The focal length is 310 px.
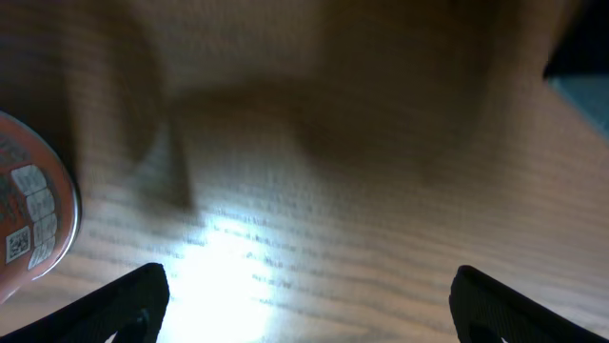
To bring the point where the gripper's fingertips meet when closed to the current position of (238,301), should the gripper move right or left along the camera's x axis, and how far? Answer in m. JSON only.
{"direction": "left", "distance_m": 0.028}

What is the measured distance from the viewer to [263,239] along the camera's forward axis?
12.5cm

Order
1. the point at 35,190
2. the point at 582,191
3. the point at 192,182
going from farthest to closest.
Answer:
the point at 582,191 > the point at 192,182 > the point at 35,190

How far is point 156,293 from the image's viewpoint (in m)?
0.09

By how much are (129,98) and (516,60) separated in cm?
14.4

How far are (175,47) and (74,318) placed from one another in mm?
82

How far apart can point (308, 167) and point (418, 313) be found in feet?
0.30

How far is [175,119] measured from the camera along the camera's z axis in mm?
108

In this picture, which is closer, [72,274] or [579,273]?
[72,274]

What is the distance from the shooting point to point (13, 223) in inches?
3.23

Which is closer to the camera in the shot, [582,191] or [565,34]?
[565,34]

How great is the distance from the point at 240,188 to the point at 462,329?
3.37 inches

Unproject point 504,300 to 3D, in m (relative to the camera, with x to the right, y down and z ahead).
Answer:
(0.045, 0.029, 0.070)

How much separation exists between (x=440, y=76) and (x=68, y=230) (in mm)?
146

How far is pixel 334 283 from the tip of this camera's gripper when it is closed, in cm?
4.5

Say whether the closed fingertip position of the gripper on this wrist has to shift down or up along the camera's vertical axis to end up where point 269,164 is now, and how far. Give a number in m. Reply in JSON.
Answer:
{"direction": "up", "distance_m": 0.037}

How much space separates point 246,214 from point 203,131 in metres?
0.04

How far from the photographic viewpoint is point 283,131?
4.52 inches

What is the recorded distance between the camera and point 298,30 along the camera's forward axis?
0.11 metres

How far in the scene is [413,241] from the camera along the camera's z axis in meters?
0.14

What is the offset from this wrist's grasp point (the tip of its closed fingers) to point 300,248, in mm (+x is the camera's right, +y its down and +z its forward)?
(-2, -2, 33)

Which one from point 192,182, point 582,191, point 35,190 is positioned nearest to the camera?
point 35,190

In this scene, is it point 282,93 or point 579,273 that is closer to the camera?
point 282,93

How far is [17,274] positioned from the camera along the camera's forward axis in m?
0.09

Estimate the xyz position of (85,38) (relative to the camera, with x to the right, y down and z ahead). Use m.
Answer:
(-0.071, -0.043, 0.098)

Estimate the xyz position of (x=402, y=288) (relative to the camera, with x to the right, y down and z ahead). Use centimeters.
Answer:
(4.4, 5.3, 14.1)

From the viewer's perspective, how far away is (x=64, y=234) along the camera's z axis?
0.343 ft
